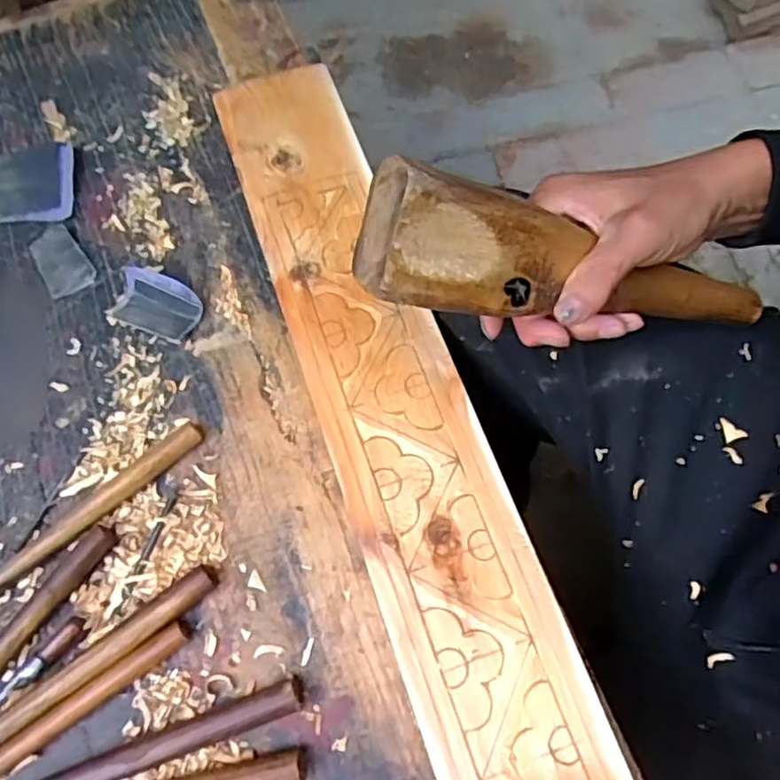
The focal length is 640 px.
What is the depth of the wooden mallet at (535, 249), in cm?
36.7
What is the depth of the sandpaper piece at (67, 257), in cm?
50.2
